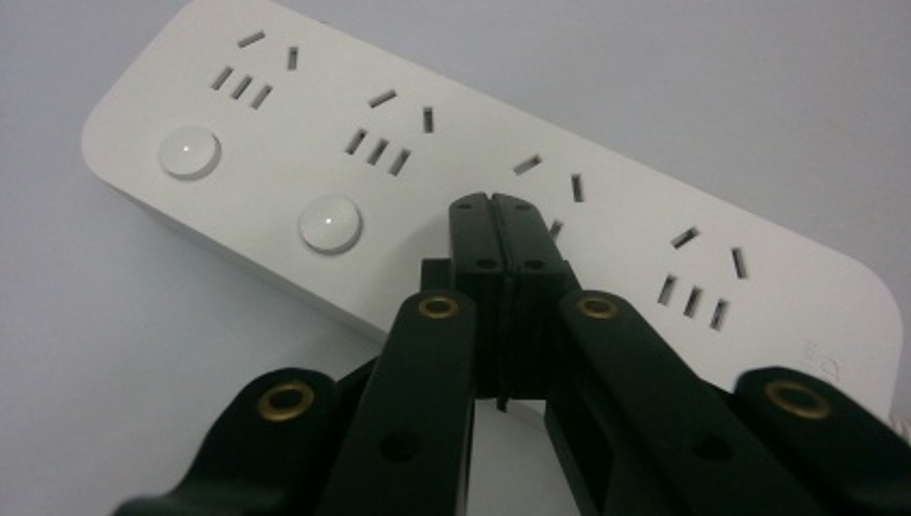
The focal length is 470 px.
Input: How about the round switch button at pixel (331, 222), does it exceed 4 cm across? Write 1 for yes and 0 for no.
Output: 0
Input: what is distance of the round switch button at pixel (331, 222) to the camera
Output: 11.1 cm
